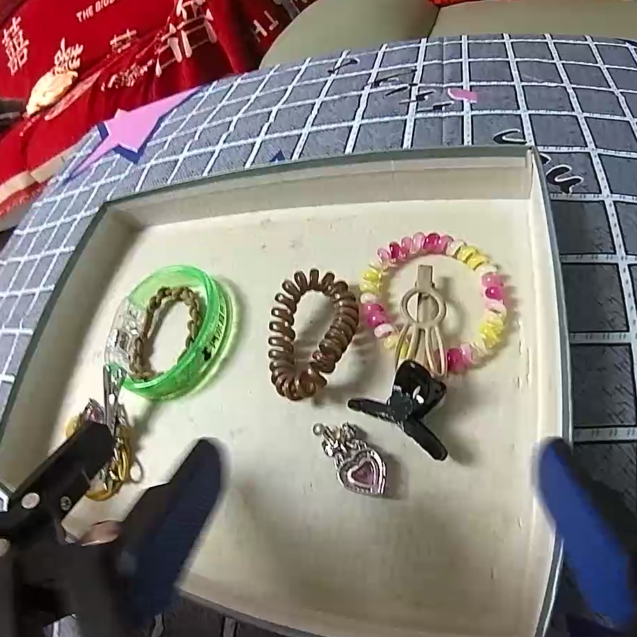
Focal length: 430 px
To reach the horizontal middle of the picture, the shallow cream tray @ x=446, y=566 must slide left.
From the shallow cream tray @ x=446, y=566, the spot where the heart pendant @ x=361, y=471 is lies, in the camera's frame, 3.1 cm left, 3.2 cm up and 2.1 cm forward.
